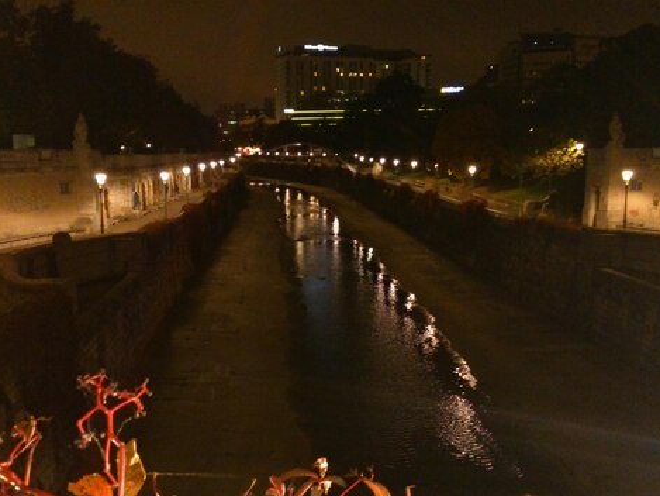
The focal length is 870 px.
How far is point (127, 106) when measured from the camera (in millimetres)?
68124

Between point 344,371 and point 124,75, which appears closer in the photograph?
point 344,371

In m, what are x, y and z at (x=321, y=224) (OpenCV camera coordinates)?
(-0.57, -1.57, 59.09)

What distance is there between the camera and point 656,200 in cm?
3684

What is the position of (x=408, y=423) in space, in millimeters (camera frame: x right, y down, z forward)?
(1485, 3303, 16475)

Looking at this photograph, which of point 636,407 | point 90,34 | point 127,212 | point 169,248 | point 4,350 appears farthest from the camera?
point 90,34

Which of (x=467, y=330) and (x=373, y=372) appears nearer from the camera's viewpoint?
(x=373, y=372)

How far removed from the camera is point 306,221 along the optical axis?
61.4 meters

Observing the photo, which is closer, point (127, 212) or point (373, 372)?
point (373, 372)

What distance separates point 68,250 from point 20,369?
14.8m

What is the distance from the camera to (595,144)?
4553 cm

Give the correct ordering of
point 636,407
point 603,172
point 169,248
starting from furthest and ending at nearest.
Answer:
point 603,172
point 169,248
point 636,407

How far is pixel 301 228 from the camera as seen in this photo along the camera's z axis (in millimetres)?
55868

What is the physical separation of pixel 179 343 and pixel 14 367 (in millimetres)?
11603

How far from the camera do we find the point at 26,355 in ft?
37.3

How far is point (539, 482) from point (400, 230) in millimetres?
40349

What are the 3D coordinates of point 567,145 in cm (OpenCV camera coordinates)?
(1310, -562, 4818)

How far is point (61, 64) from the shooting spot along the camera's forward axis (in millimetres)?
55556

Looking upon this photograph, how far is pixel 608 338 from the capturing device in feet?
71.5

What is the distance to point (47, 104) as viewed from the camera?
52775mm

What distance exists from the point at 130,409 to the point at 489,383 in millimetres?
7770

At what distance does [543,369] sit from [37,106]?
132 ft

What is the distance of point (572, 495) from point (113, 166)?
113 feet
